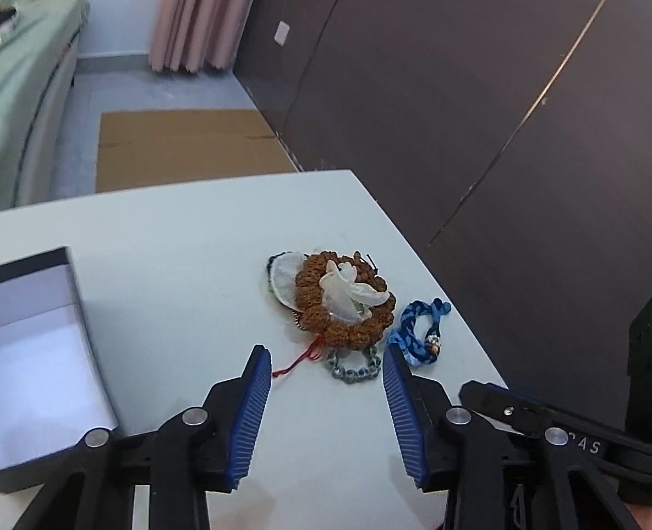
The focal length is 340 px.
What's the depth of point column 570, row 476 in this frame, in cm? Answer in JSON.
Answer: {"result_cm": 5.0}
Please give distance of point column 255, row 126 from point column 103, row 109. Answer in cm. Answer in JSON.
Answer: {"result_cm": 64.9}
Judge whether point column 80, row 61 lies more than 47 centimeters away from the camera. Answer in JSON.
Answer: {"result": true}
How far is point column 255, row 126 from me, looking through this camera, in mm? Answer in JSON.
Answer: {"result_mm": 1281}
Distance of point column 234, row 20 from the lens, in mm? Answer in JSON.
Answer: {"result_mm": 1247}
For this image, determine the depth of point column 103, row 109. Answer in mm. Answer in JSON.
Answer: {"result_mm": 1031}
